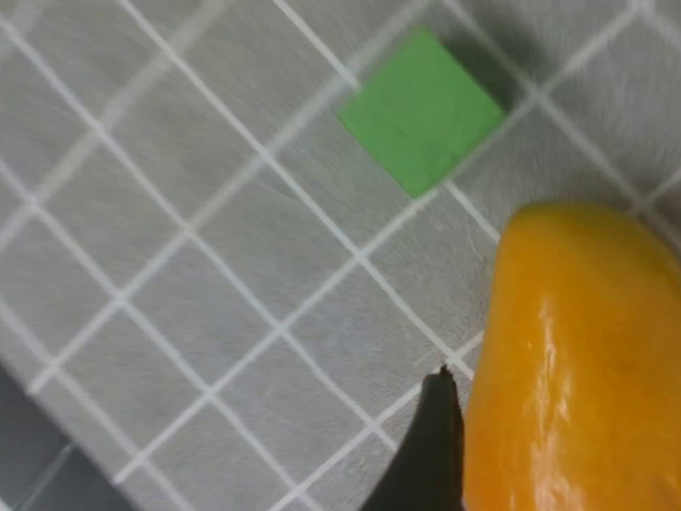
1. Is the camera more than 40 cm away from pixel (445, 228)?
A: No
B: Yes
A: No
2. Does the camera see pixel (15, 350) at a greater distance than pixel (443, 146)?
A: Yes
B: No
A: Yes
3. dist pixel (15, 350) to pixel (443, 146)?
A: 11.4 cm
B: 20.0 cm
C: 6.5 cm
B: 20.0 cm
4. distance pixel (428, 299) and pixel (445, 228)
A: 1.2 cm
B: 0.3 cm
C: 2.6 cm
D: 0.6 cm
C: 2.6 cm
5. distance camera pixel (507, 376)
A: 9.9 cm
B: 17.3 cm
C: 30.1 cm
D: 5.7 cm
B: 17.3 cm
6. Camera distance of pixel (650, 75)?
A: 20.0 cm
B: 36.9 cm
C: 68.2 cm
A: 20.0 cm
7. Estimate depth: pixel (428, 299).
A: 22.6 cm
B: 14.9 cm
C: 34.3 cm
A: 22.6 cm
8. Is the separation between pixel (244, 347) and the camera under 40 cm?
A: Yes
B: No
A: Yes
